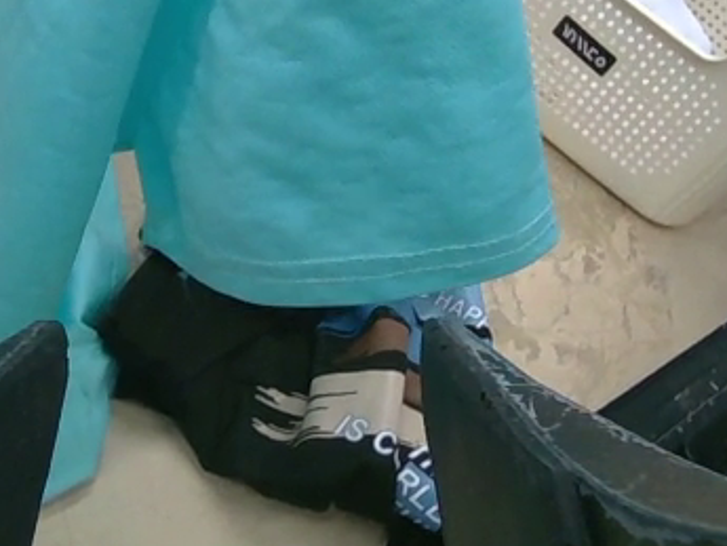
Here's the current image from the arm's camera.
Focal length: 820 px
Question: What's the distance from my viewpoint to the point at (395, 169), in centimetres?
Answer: 21.5 cm.

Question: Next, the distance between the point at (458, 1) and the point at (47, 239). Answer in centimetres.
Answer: 15.4 cm.

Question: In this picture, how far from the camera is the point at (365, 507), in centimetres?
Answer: 44.3 cm.

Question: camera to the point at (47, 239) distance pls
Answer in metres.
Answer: 0.261 m.

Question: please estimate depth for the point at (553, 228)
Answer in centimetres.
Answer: 25.0 cm.

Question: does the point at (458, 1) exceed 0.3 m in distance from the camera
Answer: No.

